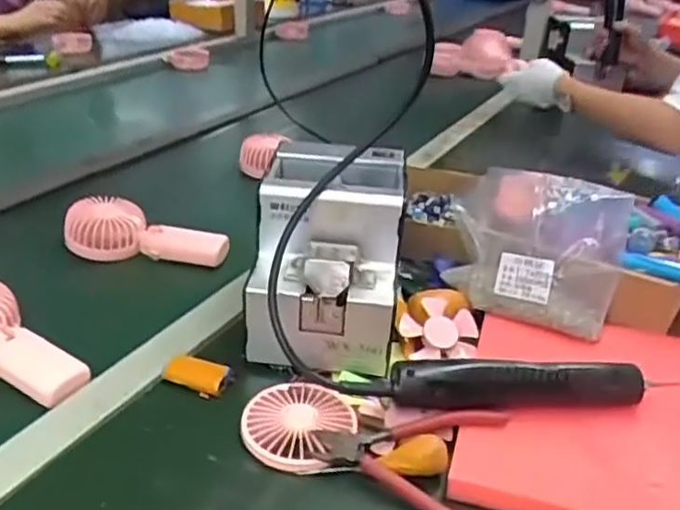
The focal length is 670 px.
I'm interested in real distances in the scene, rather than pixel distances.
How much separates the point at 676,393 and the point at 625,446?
74 mm

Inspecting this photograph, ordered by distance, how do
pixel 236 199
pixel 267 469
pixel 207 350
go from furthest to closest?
pixel 236 199, pixel 207 350, pixel 267 469

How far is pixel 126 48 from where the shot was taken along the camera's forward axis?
1624 mm

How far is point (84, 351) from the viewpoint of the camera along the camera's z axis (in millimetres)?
913

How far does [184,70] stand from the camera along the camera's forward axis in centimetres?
145.1

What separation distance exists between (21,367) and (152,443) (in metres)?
0.135

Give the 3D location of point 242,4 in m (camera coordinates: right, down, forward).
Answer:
(-0.253, -0.651, 1.738)

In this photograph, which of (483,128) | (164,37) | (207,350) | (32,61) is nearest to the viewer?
(207,350)

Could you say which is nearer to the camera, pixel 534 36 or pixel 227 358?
pixel 227 358

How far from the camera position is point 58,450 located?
1.591 feet

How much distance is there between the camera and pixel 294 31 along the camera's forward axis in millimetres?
1801

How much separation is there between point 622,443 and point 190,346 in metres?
0.359

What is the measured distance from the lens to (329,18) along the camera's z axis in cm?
191.4

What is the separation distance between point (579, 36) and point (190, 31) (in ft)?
2.787

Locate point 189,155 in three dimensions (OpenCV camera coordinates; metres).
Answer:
(-0.210, -0.139, 0.933)

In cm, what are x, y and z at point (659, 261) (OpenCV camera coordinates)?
(30.9, 0.7, 65.8)

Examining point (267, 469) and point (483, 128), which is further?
point (483, 128)

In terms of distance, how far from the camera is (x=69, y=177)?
90.9 cm

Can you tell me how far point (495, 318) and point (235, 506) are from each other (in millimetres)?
301

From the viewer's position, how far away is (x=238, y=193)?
3.096ft

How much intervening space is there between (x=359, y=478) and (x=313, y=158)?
29.1 cm

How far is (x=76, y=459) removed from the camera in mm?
472

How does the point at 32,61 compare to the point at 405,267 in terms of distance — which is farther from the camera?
the point at 32,61
